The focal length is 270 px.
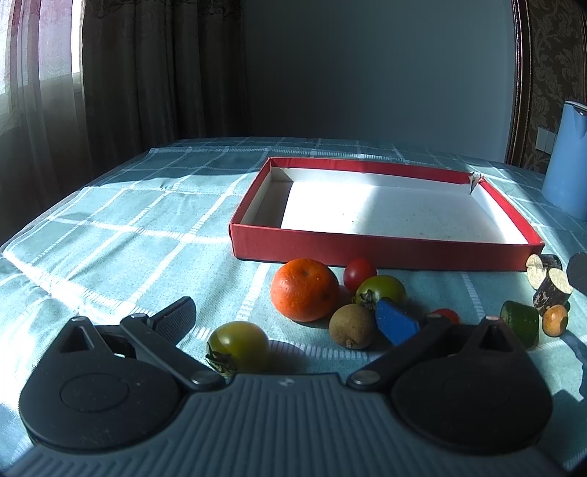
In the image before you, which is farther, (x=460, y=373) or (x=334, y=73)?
(x=334, y=73)

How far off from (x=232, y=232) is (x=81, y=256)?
176 millimetres

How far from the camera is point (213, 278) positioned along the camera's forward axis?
207mm

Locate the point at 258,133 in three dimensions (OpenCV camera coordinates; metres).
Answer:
(-0.146, -0.509, 1.338)

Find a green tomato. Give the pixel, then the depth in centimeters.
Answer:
[382,291], 16.1 centimeters

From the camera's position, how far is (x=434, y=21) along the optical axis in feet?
2.45

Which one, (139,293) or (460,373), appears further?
(139,293)

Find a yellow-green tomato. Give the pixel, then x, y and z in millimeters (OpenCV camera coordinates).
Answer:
[239,346], at (-23, 56, 125)

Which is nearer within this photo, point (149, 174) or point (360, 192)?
point (360, 192)

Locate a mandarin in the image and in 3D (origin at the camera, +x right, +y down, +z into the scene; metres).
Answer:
(305, 289), at (0.011, 0.034, 0.165)

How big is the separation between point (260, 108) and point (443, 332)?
137.4 centimetres

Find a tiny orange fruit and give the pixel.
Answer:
[555,320]

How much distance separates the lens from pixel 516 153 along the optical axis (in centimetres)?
74.0

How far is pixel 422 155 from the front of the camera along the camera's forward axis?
0.54m

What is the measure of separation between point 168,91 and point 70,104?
36.3 centimetres

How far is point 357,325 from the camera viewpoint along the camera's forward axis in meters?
0.15

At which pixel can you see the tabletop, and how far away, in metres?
[121, 228], 0.280 metres

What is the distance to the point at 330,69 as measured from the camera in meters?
1.05

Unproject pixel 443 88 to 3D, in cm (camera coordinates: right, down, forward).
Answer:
(65.1, -59.9, 88.0)

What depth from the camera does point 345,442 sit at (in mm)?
37

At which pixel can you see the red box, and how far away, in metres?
(382, 248), 0.206 metres

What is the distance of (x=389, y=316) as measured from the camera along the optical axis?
116 mm

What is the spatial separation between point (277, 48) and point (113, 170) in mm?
1003
